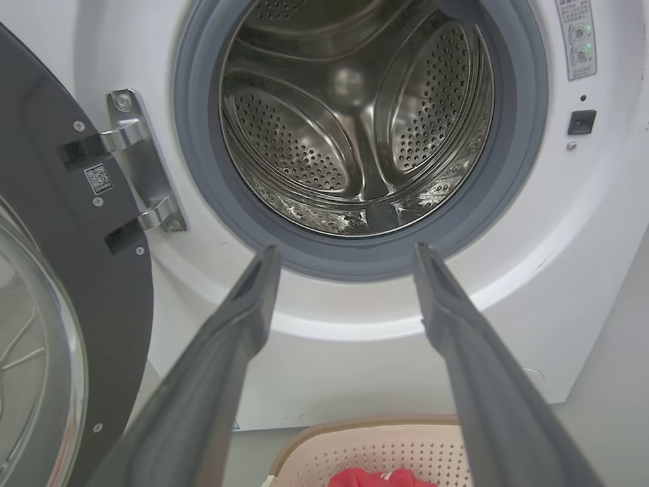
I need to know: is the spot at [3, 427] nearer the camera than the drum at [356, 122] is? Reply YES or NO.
YES.
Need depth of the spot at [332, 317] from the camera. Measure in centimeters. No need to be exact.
43 cm, roughly.
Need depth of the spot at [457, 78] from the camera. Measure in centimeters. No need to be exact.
Close to 63 cm.
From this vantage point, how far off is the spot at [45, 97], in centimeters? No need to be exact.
Approximately 23 cm.
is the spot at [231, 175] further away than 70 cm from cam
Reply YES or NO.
NO.
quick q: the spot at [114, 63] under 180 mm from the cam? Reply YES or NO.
NO.
